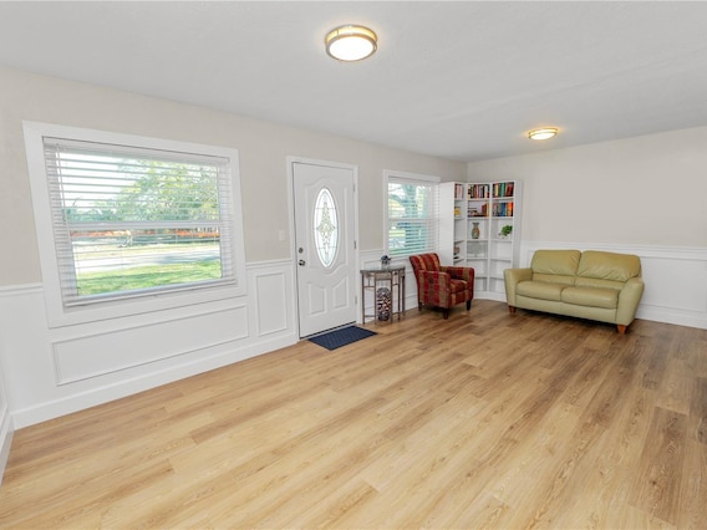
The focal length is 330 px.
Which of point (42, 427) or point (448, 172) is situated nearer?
point (42, 427)

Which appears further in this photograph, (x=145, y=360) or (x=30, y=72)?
(x=145, y=360)

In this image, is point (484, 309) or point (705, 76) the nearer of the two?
point (705, 76)

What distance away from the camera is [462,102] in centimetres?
291

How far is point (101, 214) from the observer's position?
8.06ft

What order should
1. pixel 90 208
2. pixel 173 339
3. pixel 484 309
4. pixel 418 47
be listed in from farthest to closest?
pixel 484 309, pixel 173 339, pixel 90 208, pixel 418 47

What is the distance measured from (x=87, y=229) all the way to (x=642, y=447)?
3871 mm

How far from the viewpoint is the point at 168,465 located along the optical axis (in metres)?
1.85

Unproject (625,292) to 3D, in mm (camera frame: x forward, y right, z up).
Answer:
(3721, 3016, -310)

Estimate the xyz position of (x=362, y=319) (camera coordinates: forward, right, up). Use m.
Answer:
(4.35, 0.12, -0.71)

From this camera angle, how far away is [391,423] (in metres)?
2.21

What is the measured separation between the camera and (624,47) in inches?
79.4

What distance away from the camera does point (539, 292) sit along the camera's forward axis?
4312mm

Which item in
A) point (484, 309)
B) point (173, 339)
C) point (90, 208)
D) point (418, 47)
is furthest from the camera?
point (484, 309)

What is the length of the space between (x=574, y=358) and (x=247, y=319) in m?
3.16

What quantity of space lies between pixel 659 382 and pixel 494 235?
3212mm

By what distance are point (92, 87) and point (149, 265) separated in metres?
1.34

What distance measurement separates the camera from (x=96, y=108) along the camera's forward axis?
2393 mm

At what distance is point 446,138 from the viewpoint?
13.6 feet

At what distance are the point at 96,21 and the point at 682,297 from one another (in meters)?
6.02

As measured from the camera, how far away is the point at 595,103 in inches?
117

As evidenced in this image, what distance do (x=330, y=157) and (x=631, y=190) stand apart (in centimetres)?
389

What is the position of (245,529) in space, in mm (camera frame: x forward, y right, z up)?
(1448, -469, -1151)
